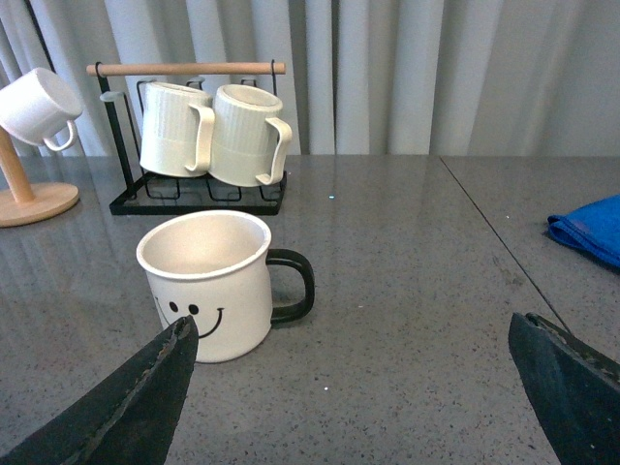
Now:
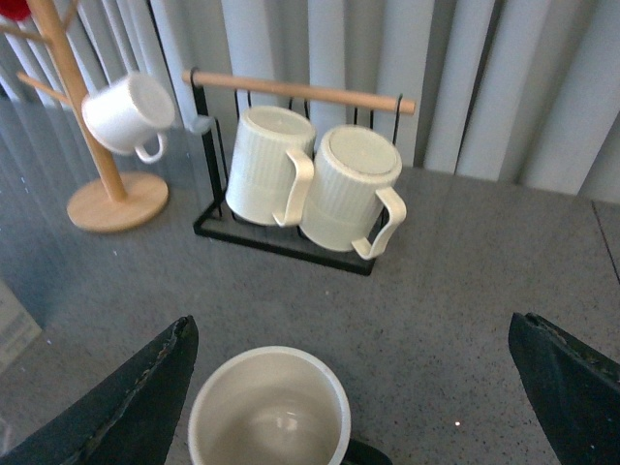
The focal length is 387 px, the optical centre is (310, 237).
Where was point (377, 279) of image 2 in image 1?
[284, 215]
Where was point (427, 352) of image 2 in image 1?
[333, 246]
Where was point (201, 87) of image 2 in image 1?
[105, 77]
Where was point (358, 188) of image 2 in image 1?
[252, 116]
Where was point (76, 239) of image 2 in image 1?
out of view
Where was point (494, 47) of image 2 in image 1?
[340, 46]
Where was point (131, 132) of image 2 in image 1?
[40, 121]
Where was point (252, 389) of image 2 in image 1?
[187, 261]
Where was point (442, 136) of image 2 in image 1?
[318, 124]
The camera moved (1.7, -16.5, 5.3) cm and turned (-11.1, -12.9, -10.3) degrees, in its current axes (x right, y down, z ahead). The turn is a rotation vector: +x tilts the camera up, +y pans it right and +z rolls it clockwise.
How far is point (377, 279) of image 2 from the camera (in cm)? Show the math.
Match in image 1: (284, 215)
Lens distortion: small
With the camera's turn undone = (284, 215) rotated by (11.1, 12.9, 10.3) degrees = (384, 141)
Parallax in y = 141 - 279 = -138 px
Pixels from centre = 141 - 237 = -96 px
Depth = (focal length * move down - pixels from centre * move ahead) / parallax = (387 * (-16.5) - (-96) * 5.3) / (-138) = (-6385.5 - (-508.8)) / (-138) = -5876.7 / (-138) = 42.6 cm
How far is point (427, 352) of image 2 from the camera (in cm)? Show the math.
Match in image 1: (333, 246)
Lens distortion: small
With the camera's turn undone = (333, 246) rotated by (11.1, 12.9, 10.3) degrees = (429, 182)
Parallax in y = 182 - 352 = -170 px
Pixels from centre = 182 - 237 = -55 px
Depth = (focal length * move down - pixels from centre * move ahead) / parallax = (387 * (-16.5) - (-55) * 5.3) / (-170) = (-6385.5 - (-291.5)) / (-170) = -6094 / (-170) = 35.8 cm
